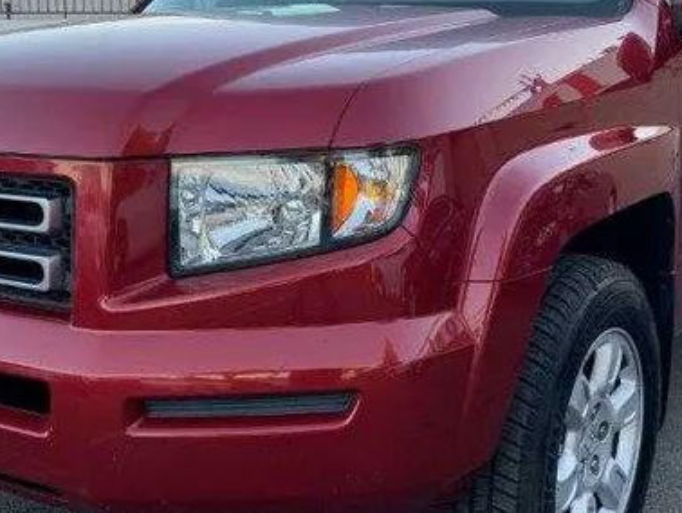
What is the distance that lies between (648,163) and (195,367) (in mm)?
1299

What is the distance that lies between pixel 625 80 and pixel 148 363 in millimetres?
1377

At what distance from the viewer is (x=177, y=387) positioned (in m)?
1.90

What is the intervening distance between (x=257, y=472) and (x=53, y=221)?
0.58m

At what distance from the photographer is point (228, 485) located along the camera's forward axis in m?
1.94

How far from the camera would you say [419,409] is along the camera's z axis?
6.37 ft

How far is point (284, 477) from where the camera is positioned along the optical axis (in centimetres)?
194

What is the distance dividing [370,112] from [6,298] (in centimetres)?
78

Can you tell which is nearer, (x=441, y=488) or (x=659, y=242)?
(x=441, y=488)

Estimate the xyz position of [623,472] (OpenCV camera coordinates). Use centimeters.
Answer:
(69, 53, 271)

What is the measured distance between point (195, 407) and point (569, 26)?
1316 mm

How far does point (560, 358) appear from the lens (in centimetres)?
226

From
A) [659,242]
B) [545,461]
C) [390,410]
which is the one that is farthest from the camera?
[659,242]

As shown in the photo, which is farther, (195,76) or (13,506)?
(13,506)

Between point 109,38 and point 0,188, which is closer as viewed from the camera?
point 0,188

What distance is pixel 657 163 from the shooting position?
2684 mm

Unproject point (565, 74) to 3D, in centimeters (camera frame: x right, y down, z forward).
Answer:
(49, -40, 240)

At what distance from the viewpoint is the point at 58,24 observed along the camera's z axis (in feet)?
9.65

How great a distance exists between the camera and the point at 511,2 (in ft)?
9.73

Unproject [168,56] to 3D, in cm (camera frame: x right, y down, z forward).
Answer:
(-35, -40, 219)

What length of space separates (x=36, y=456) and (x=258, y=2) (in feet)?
5.91

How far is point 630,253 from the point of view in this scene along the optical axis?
9.34 ft

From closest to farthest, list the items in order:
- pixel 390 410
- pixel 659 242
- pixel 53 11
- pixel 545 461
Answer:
pixel 390 410, pixel 545 461, pixel 659 242, pixel 53 11
